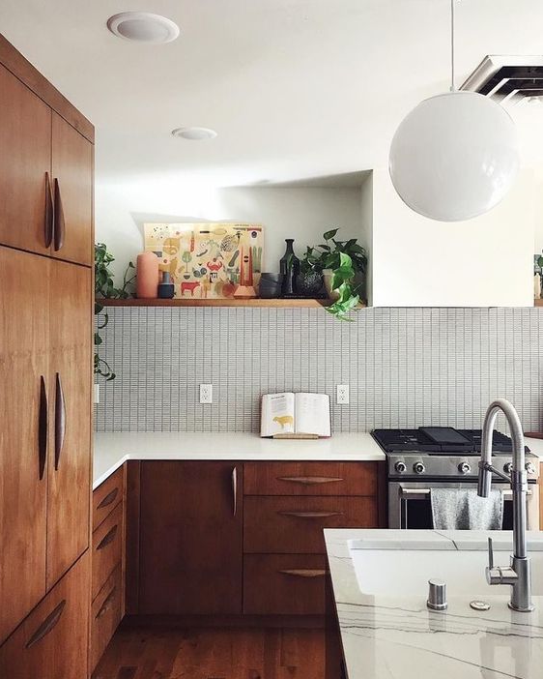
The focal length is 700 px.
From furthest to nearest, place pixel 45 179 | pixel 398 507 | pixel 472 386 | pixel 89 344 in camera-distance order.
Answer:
pixel 472 386 > pixel 398 507 > pixel 89 344 > pixel 45 179

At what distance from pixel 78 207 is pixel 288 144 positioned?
4.03ft

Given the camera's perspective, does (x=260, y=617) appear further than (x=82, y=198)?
Yes

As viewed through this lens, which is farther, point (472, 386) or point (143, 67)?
point (472, 386)

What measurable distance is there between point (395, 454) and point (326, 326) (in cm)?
96

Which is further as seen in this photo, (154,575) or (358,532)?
(154,575)

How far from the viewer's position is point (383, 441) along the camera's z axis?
11.8 ft

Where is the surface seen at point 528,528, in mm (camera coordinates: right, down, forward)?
(1178, 867, 3220)

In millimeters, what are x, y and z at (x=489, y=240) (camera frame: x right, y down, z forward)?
(1113, -506, 3584)

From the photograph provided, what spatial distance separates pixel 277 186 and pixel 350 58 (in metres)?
1.90

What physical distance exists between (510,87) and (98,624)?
2.62 m

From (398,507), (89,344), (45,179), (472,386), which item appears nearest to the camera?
(45,179)

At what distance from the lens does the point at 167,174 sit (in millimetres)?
3739

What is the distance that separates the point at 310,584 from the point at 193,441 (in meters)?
0.94

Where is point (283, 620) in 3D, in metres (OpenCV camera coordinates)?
(0.06, 1.40, 3.51)

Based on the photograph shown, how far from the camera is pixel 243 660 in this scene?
321 centimetres

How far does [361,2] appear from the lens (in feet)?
5.73

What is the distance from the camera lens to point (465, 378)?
402 centimetres

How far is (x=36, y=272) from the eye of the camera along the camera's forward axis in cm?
182

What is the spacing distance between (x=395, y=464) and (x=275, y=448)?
62cm

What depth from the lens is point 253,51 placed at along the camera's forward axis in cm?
207

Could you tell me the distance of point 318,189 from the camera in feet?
13.3

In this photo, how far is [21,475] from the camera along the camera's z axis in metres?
1.73
